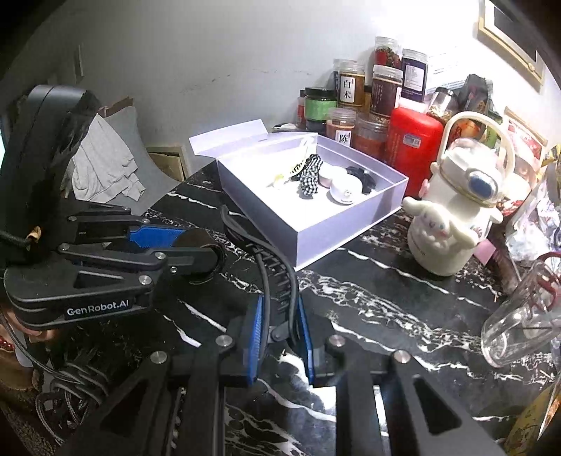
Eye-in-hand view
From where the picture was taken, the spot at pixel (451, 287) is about 20.9 cm away.
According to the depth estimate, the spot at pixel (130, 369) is 15.6 cm from the camera.
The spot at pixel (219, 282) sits 23.6 cm from the camera.
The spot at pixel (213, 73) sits 55.3 cm from the camera.
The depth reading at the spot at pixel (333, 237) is 24.8 cm.
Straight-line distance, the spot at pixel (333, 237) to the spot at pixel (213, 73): 71.7 cm.
